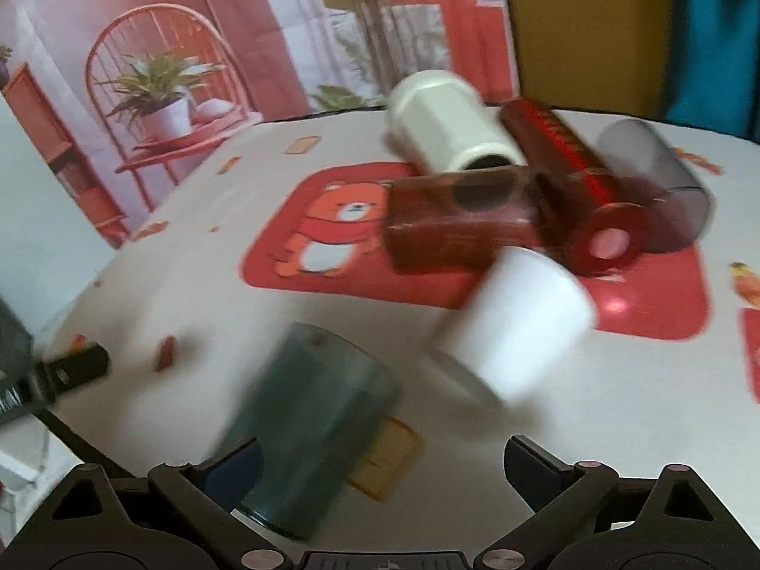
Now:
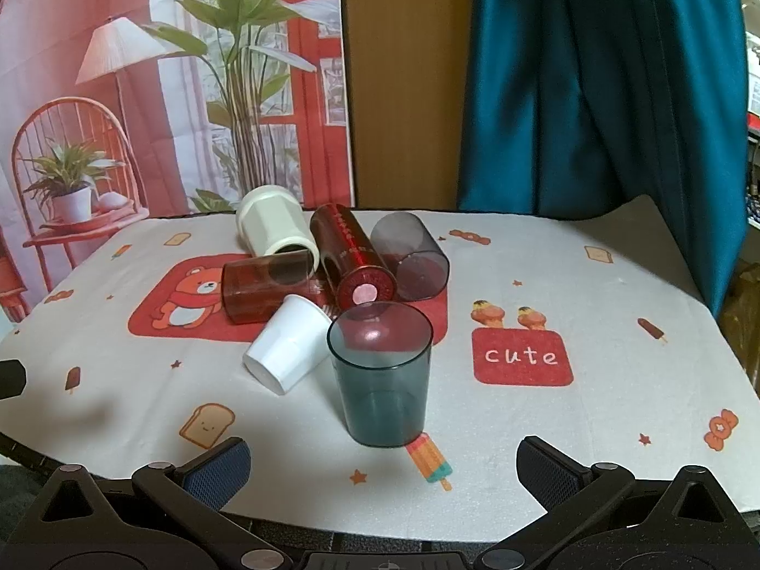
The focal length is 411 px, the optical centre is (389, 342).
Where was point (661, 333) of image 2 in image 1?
out of view
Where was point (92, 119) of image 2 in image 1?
[175, 24]
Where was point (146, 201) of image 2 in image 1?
[257, 104]
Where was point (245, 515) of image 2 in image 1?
out of view
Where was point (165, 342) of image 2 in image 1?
[298, 298]
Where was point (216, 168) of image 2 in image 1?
[341, 59]
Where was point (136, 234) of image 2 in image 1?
[247, 142]
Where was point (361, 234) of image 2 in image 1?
[588, 146]
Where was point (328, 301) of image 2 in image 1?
[544, 242]
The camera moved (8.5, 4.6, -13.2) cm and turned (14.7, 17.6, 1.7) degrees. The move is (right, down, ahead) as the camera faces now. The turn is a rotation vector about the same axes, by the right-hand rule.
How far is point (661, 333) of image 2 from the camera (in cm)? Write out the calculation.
In image 1: out of view, so can't triangulate
Depth ≈ 38.6 cm
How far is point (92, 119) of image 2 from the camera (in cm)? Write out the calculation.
In image 1: (175, 24)
Lens distortion: too large to triangulate
Depth ≈ 63.0 cm
